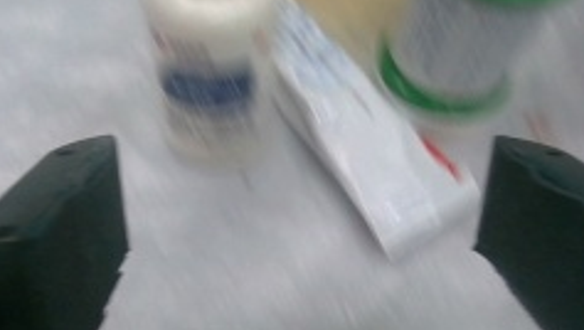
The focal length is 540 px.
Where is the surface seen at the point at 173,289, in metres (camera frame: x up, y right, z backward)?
(-0.030, -0.029, -0.127)

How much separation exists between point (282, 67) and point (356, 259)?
0.058 m

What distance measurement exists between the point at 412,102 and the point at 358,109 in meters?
0.018

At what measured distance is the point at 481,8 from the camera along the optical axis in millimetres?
128

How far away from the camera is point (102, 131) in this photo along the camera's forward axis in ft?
0.493

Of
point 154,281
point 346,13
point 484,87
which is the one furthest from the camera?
point 346,13

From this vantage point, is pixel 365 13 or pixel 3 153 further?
pixel 365 13

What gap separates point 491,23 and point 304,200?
6.3 cm

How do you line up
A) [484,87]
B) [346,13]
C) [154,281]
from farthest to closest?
[346,13] > [484,87] > [154,281]

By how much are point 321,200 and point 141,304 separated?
5.4 cm

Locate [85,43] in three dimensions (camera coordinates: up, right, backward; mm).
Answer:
(38, -65, -169)

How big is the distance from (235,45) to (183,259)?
0.054m

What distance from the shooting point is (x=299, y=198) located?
14.6cm

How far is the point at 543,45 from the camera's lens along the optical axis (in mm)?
191

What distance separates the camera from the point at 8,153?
142 millimetres

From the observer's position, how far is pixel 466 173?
153 mm

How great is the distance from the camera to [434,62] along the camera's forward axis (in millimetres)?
144

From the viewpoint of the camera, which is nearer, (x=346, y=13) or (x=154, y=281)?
(x=154, y=281)

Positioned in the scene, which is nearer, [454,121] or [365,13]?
[454,121]

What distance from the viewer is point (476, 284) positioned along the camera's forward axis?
5.41 inches

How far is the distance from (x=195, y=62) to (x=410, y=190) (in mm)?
65

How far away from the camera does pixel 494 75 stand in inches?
5.76

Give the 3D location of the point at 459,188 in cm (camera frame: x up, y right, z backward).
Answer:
(-0.7, 4.6, -14.8)
